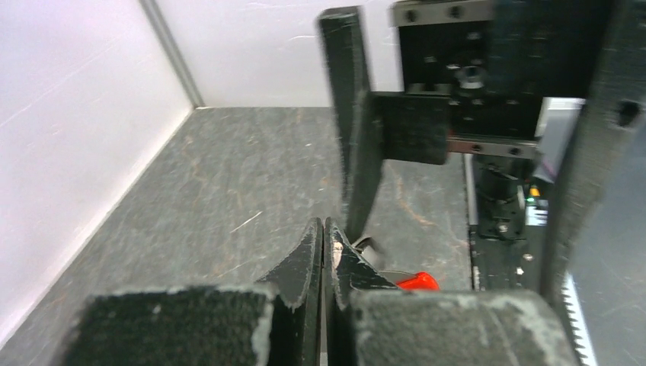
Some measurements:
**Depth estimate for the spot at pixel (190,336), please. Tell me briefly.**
The spot at pixel (190,336) is at a depth of 1.2 in.

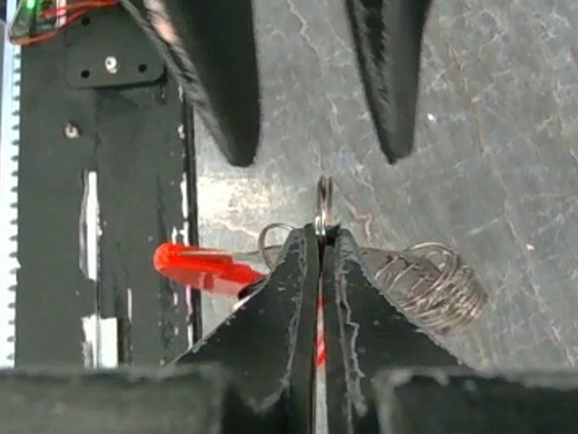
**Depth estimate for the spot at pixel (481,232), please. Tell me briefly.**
The spot at pixel (481,232) is at a depth of 17.5 in.

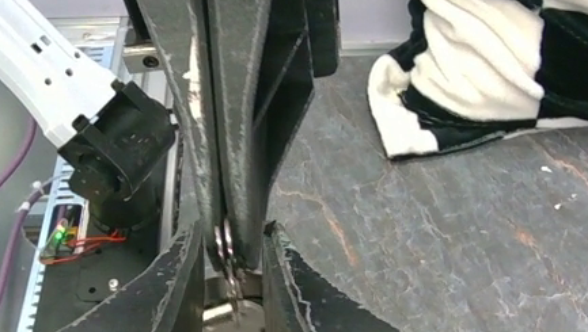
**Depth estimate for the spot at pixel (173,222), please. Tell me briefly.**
The spot at pixel (173,222) is at a depth of 22.4 in.

